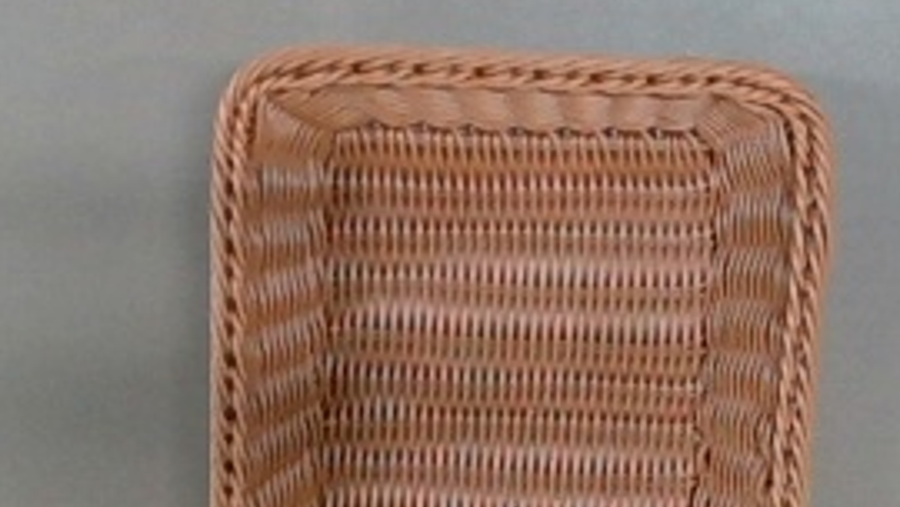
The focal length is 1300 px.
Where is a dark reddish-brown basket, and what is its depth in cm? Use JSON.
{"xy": [525, 458], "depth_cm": 57.7}
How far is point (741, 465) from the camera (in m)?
0.551
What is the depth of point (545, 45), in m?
0.556
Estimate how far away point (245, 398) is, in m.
0.528
